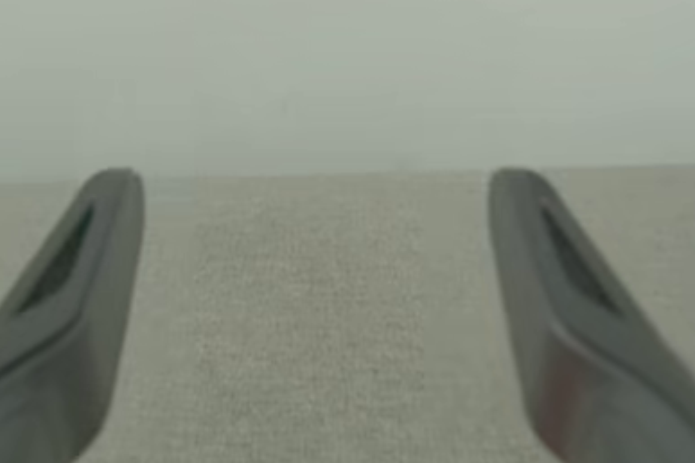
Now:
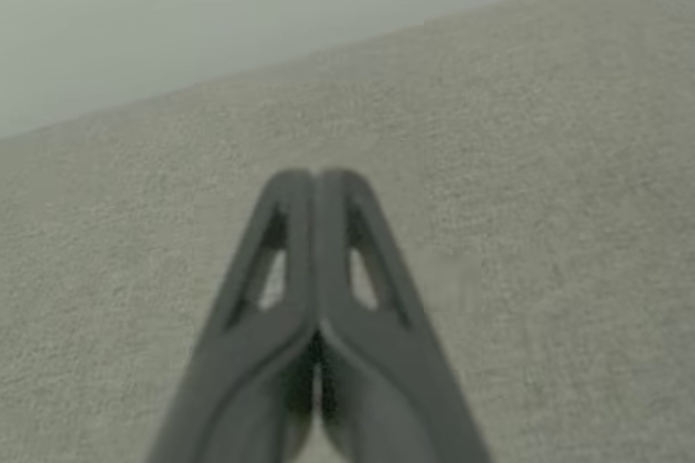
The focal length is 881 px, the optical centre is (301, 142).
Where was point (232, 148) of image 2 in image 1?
[162, 263]
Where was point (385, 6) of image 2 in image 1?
[331, 140]
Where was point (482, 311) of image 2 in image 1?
out of view
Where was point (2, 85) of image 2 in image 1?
out of view
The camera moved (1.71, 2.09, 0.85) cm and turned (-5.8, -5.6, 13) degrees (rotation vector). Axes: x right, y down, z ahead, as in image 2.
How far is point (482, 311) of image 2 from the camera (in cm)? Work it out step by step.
In image 1: out of view, so can't triangulate
Depth ≈ 26.2 cm
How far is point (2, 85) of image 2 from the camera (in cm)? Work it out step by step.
In image 1: out of view, so can't triangulate
Depth ≈ 73.3 cm
